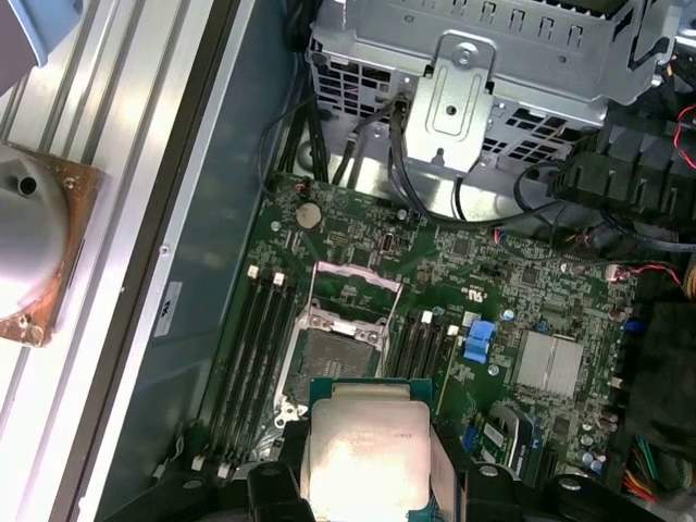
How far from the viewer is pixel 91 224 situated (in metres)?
0.367

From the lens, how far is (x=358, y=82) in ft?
0.988

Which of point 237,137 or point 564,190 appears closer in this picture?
point 237,137

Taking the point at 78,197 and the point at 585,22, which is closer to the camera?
the point at 585,22

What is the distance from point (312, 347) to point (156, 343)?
13.5cm

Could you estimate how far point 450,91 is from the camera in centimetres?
26.7

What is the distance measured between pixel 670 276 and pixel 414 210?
19.3cm

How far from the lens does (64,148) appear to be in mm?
372

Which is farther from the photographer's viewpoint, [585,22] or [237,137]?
[585,22]

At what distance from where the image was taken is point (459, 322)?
337 mm

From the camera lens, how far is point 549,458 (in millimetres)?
326

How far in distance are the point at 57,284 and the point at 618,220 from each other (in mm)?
430

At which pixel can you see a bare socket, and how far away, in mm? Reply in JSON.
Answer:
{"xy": [338, 348], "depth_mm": 333}

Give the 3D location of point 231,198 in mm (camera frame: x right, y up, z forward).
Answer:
(-72, 42, 271)

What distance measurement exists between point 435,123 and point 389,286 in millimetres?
108

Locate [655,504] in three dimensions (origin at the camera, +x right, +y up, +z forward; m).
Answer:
(0.212, -0.163, 0.292)

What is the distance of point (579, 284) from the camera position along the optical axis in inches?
13.34

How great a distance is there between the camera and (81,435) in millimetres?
185
